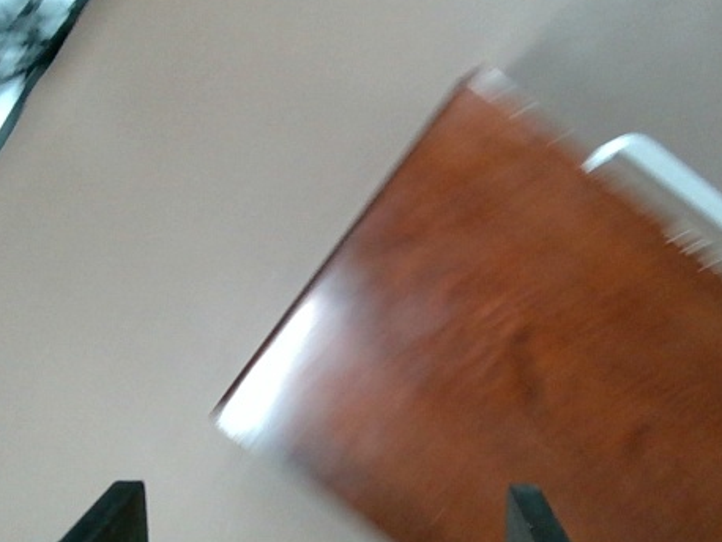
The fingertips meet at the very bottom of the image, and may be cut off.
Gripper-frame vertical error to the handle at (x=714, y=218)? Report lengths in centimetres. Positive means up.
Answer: 8.5
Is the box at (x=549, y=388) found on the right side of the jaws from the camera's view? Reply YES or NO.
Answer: YES
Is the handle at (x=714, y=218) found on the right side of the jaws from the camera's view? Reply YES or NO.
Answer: YES
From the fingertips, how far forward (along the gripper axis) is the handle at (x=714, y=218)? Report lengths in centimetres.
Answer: 22.1
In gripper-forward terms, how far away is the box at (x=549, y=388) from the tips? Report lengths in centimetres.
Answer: 19.1
